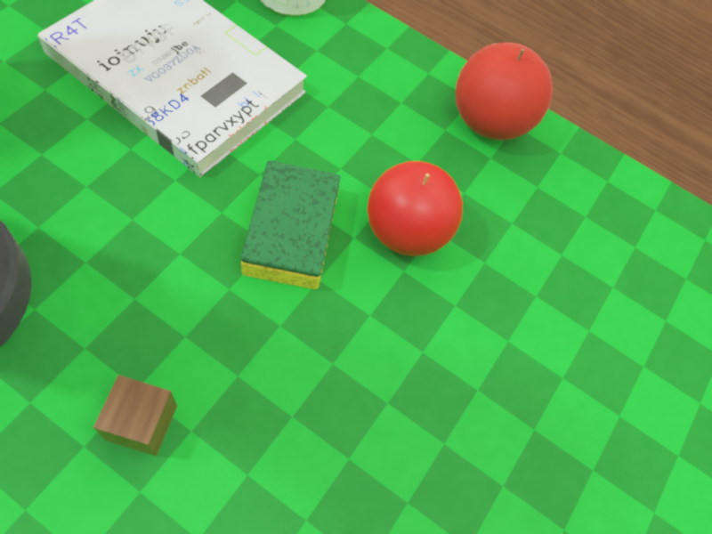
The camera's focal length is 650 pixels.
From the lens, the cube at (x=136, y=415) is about 15.0 inches away.
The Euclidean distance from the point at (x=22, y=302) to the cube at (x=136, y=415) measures 4.7 inches.
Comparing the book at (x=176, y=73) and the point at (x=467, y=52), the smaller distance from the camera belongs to the book at (x=176, y=73).
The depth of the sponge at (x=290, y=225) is 18.2 inches.
